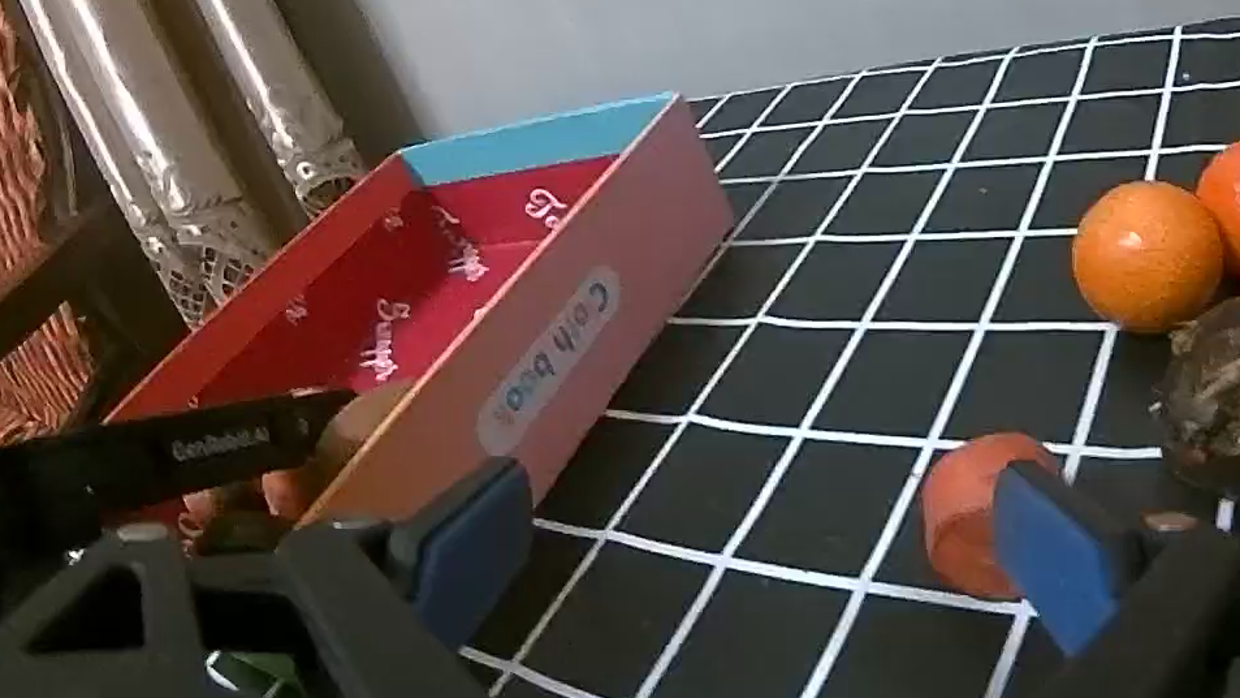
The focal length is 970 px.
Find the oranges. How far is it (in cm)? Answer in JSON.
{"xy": [1148, 255], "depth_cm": 22.7}
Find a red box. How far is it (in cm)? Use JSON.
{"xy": [579, 327], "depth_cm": 29.6}
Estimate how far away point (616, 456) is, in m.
0.284
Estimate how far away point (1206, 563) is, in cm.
8.2
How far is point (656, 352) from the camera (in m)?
0.327
